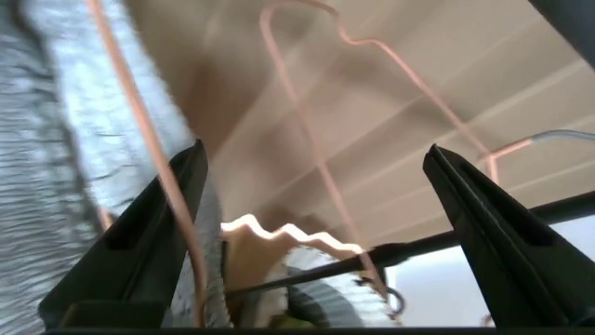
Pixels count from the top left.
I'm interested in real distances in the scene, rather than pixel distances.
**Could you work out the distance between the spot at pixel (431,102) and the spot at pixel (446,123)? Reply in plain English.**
The distance separating the spot at pixel (431,102) and the spot at pixel (446,123) is roughly 7.8 cm.

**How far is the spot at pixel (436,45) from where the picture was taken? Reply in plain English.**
The photo places the spot at pixel (436,45) at a depth of 43.1 cm.

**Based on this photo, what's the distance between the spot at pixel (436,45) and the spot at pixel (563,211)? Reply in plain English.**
From the spot at pixel (436,45) to the spot at pixel (563,211) it is 27.4 cm.

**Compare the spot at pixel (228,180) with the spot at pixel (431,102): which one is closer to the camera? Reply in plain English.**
Between the spot at pixel (228,180) and the spot at pixel (431,102), the one that comes first in depth is the spot at pixel (431,102).

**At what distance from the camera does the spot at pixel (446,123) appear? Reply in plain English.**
The depth of the spot at pixel (446,123) is 59.7 cm.

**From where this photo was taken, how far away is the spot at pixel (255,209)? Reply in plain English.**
The estimated depth of the spot at pixel (255,209) from the camera is 101.0 cm.

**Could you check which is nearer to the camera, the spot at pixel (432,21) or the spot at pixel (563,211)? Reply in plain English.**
Comparing how far the spot at pixel (432,21) and the spot at pixel (563,211) are from the camera, the nearer is the spot at pixel (563,211).

